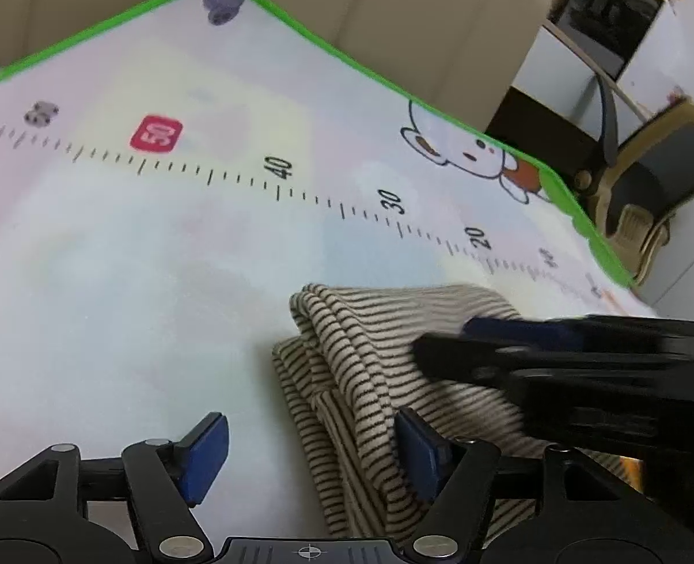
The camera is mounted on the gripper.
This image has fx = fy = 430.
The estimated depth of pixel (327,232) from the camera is 299 mm.
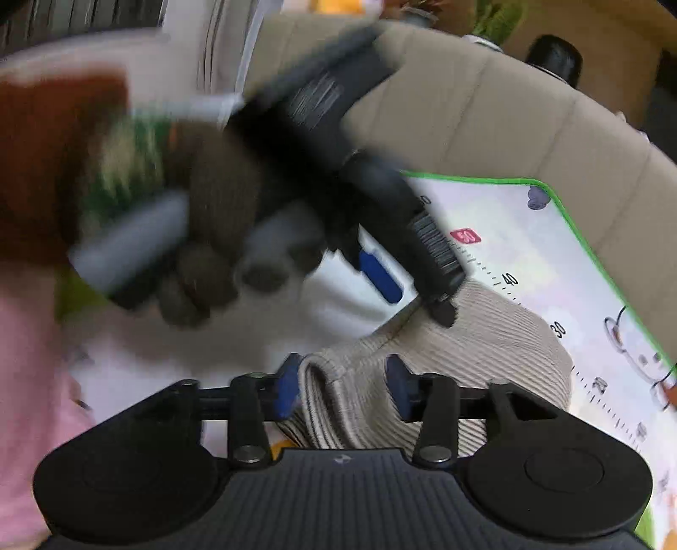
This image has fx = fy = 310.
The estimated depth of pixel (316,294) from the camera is 290 mm.
